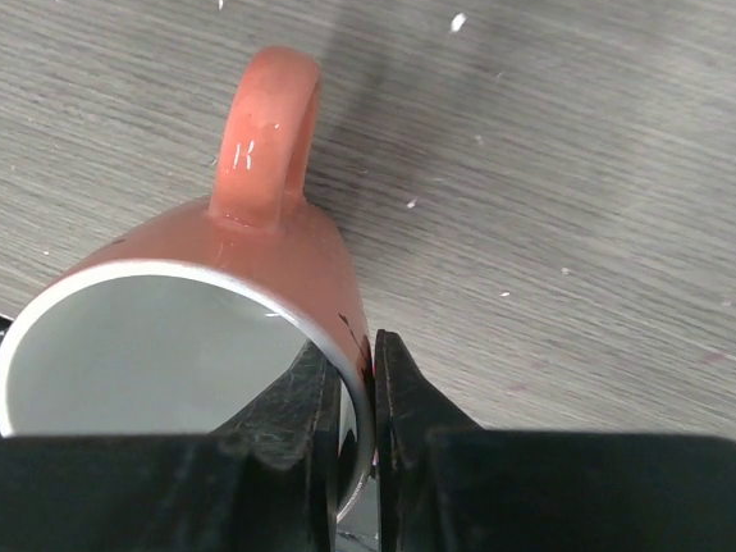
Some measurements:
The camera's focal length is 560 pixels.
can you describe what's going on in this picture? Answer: a dark two-fingered gripper is at the rim of a pinkish-orange mug with a pale inside, one finger inside it and one outside. the mug's handle points toward the top of the image. the grey wood-grain surface around it has small white flecks scattered on it.
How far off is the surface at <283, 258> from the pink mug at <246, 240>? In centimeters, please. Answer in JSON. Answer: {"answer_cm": 0.9}
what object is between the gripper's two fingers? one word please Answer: mug
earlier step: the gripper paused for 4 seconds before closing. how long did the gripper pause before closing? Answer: it paused for 4 seconds.
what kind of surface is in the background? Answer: a grey wood-grain surface
